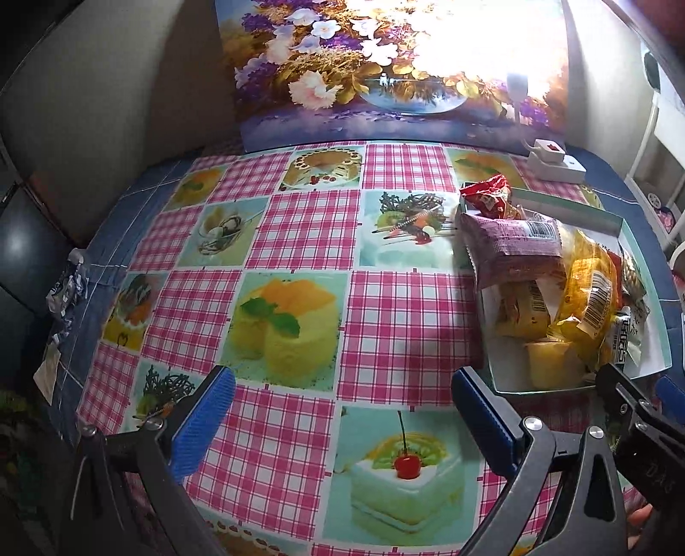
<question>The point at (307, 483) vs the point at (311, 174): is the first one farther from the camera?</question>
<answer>no</answer>
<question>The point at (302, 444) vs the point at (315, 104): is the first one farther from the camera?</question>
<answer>no</answer>
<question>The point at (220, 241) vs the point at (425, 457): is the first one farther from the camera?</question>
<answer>yes</answer>
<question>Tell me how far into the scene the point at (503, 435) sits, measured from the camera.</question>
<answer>0.062 m</answer>
